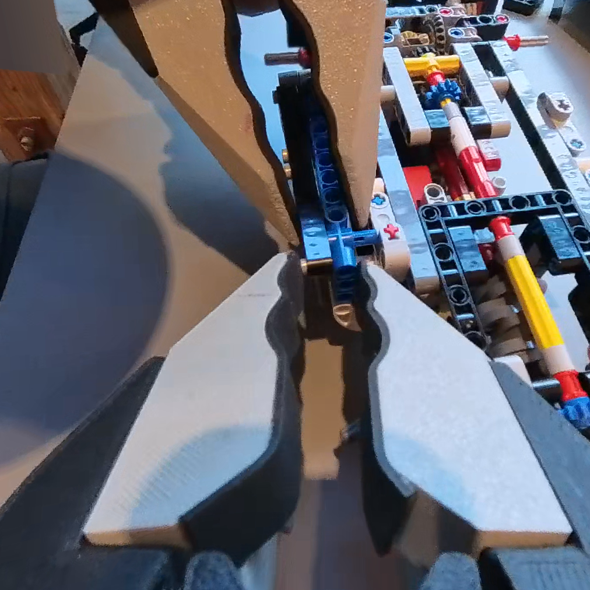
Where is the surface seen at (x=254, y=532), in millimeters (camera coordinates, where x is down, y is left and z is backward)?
(36, 6, -69)

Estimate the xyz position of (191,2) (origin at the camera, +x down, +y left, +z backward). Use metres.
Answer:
(-0.080, 0.027, -0.135)

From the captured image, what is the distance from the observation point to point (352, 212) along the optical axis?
0.154 metres

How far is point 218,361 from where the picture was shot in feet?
0.312

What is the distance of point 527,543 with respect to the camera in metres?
0.060

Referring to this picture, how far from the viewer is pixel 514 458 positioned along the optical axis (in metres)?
0.071

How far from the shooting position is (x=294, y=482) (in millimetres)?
83

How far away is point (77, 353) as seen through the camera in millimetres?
204

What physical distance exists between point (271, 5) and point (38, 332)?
163 millimetres

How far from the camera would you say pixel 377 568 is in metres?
0.151

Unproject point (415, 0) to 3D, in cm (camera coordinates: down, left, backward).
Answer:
(-14.2, -6.0, -23.0)

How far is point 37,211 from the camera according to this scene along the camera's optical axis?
25.2cm

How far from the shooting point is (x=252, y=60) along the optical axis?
32.6cm
